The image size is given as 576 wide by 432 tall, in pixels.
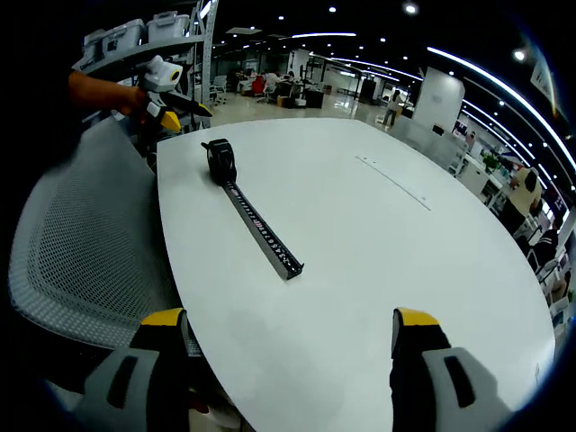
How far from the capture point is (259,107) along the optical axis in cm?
381.1

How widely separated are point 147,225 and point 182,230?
8.2 cm

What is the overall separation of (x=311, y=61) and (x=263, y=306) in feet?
21.650

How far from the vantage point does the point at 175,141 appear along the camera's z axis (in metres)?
0.533

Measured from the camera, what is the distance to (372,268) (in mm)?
274

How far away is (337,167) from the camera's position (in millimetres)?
495

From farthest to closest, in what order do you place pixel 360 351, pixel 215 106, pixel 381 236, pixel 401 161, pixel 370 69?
pixel 370 69 > pixel 215 106 > pixel 401 161 > pixel 381 236 > pixel 360 351

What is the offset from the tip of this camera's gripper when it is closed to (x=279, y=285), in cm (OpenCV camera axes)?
(-1.9, 2.1, 11.3)

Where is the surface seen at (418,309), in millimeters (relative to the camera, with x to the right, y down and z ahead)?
(200, 135, 225)

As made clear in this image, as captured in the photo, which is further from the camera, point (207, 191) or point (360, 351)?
point (207, 191)

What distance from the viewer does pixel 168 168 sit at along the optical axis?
1.334 feet

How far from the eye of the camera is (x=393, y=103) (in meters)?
4.144

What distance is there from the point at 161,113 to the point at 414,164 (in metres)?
0.873

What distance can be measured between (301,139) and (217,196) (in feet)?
1.299

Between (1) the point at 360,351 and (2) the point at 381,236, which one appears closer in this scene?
(1) the point at 360,351

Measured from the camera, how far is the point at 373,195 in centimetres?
42.1

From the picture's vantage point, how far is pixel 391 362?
0.169 m

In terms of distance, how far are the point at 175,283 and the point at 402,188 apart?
0.581 metres

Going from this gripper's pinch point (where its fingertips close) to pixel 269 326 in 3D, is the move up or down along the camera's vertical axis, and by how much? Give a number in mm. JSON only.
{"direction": "down", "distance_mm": 60}

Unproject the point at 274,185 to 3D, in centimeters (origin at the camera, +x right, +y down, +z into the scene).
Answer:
(-3.5, -7.7, 39.4)

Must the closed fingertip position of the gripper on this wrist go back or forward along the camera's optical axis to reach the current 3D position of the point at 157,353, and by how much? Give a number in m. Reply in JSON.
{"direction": "back", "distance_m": 0.066}

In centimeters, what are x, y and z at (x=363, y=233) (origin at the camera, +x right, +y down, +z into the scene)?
(13.0, 2.0, 32.6)

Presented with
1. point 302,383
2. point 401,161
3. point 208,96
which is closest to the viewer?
point 302,383

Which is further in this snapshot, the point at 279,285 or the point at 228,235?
the point at 228,235

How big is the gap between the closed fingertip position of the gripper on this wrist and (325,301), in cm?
11.9

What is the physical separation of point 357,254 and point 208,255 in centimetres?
23.0

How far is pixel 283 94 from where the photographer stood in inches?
158.61
